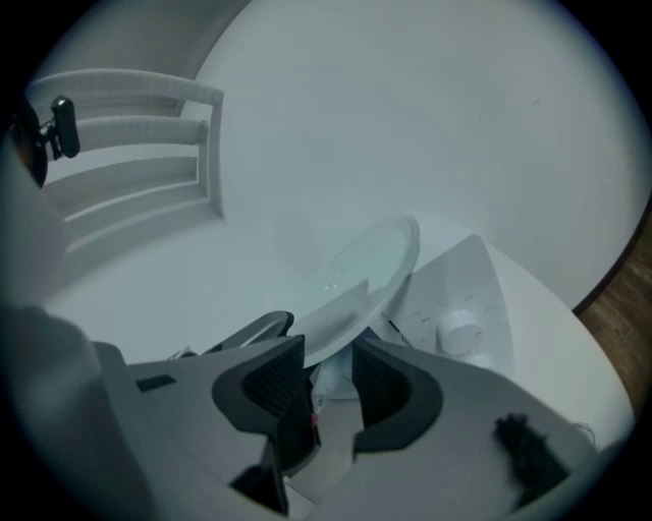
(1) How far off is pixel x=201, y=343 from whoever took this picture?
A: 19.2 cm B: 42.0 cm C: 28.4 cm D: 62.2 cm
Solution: B
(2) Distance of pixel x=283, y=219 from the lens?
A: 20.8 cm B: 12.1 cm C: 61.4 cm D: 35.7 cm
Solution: C
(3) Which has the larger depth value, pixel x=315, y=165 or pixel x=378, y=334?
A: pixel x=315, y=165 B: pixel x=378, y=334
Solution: A
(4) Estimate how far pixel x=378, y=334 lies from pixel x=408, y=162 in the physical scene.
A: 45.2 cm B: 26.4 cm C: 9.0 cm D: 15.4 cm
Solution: A
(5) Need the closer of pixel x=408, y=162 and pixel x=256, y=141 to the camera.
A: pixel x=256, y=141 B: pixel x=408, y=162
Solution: B
